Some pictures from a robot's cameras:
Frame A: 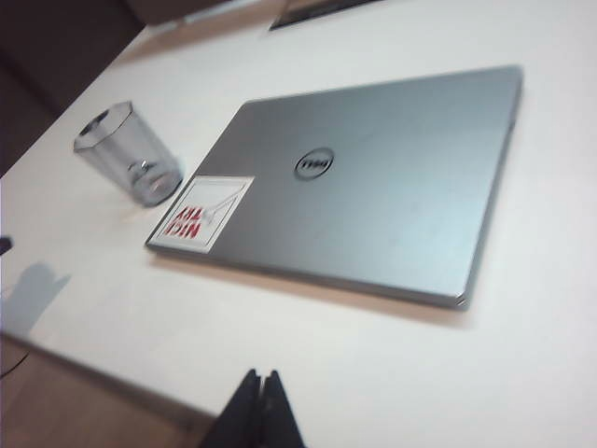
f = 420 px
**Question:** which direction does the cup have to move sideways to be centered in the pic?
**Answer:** right

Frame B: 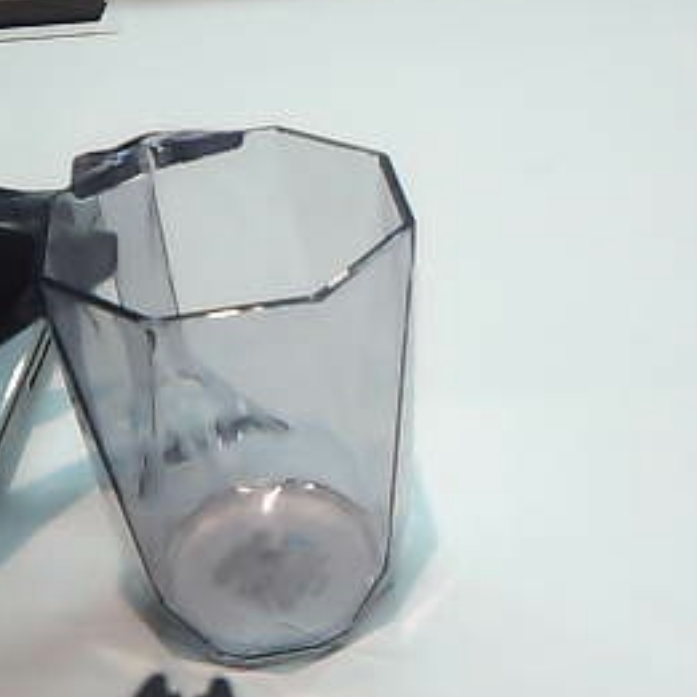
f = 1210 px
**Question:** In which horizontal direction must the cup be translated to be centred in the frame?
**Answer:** right

